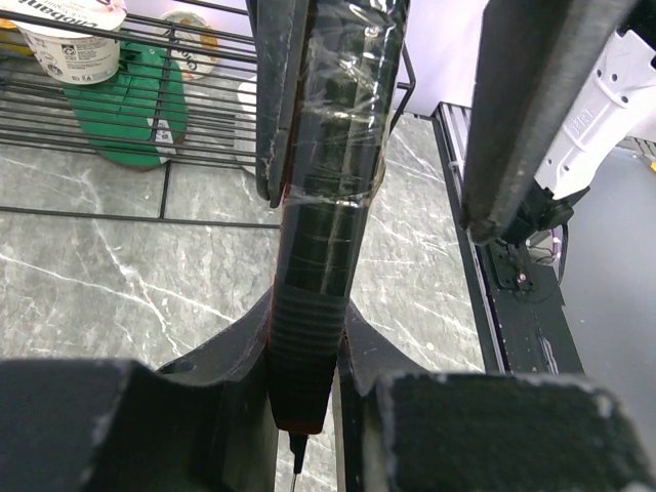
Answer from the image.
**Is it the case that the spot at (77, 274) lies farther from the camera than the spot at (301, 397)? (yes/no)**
yes

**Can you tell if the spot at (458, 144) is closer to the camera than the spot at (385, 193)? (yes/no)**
no

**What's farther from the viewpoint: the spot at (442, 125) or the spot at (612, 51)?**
the spot at (442, 125)

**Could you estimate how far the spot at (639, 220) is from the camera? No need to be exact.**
75cm

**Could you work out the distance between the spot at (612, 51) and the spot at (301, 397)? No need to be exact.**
46cm

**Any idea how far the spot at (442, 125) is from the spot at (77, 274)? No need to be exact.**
63cm

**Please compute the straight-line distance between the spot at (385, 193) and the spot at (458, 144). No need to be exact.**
21cm

